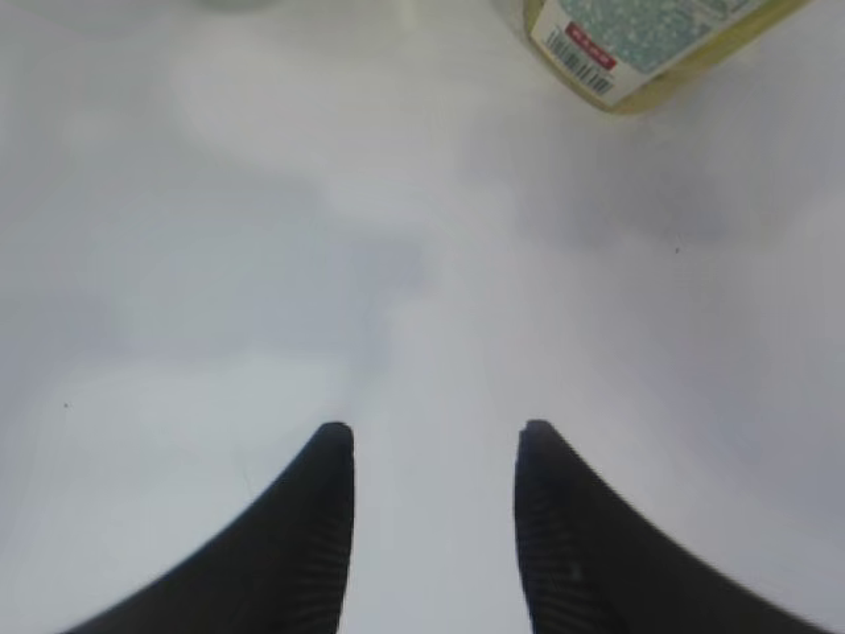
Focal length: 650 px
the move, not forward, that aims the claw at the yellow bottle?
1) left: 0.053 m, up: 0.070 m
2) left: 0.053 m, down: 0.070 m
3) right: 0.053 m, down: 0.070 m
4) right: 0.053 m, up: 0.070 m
4)
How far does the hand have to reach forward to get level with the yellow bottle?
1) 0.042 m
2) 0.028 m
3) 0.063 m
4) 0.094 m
4)
